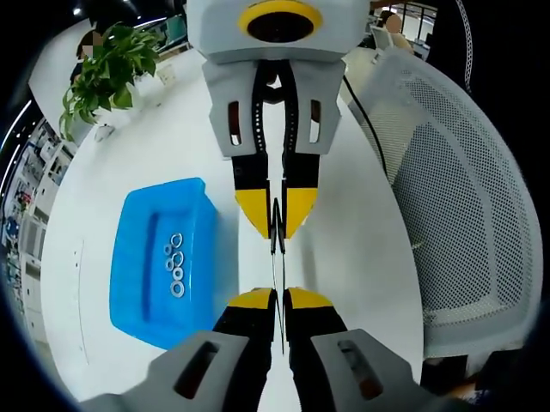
pixel [185, 229] depth value: 7.9 inches.
pixel [144, 290] camera distance: 6.4 inches.
farther one between pixel [223, 127] and pixel [259, 253]: Pixel [259, 253].
3D distance between pixel [185, 229] and pixel [158, 148]: 8.2 inches.
camera range to pixel [158, 148]: 11.3 inches.
pixel [157, 293] to pixel [399, 239] straight line: 11.5 inches.
